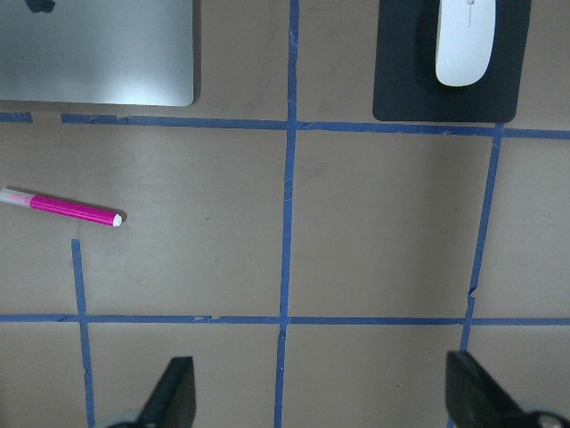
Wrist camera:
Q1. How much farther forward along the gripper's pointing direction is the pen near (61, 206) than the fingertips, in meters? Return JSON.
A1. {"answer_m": 0.307}

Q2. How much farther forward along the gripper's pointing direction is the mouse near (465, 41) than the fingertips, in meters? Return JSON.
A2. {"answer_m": 0.286}

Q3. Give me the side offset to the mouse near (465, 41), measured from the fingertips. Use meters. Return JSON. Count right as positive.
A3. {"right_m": 0.172}

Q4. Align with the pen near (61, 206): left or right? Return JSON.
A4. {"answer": "left"}

